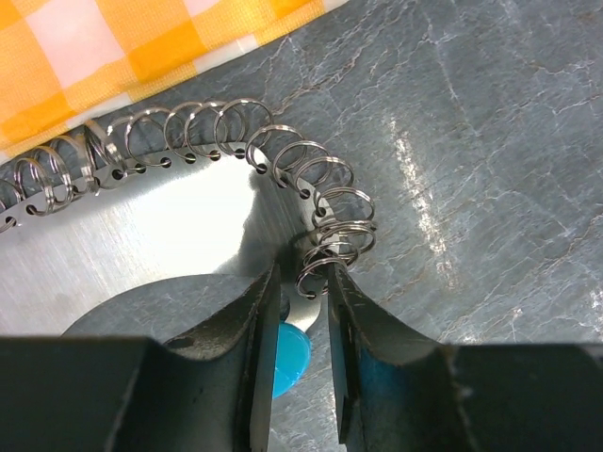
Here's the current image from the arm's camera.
Estimate how far the coil at (97, 146) sits to the left or right of the gripper tips.
a) right 7.8 centimeters b) left 7.8 centimeters
Answer:
b) left 7.8 centimeters
How far ahead, along the approach direction, is the coil at (97, 146) from the gripper fingers?
a) 1.5 centimeters b) 3.2 centimeters c) 0.7 centimeters d) 0.3 centimeters
Answer:
b) 3.2 centimeters
Would a 2.3 centimeters advance of the TCP along its approach vector fall short of the orange checked cloth at (80, 58)?
a) Yes b) No
Answer:
a) Yes
Am I to the right of the orange checked cloth at (80, 58), meaning I should slide left?
a) No b) Yes
Answer:
b) Yes
